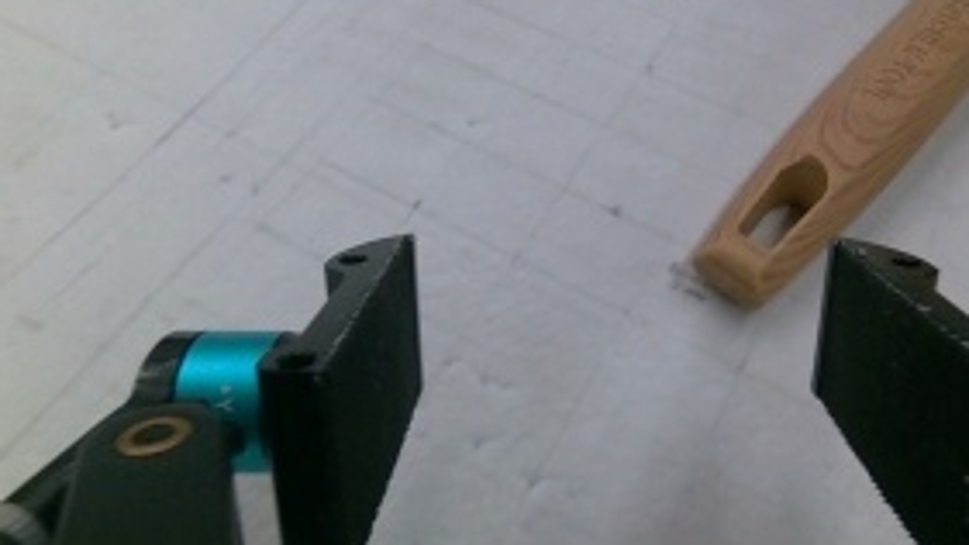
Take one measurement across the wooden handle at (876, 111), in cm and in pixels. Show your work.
Actual size ~ 2.2 cm
Endpoints: (836, 76), (916, 147)
Size in pixels = sqrt((916 - 836)**2 + (147 - 76)**2) = 107 px
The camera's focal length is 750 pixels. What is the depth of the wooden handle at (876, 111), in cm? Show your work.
Depth = focal length * actual size / size in pixels = 750 * 2.2 / 107 = 15.4 cm
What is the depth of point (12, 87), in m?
0.165
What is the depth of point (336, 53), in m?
0.175
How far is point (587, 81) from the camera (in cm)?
17.4
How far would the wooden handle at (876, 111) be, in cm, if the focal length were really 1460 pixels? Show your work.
Depth = focal length * actual size / size in pixels = 1460 * 2.2 / 107 = 30.0 cm
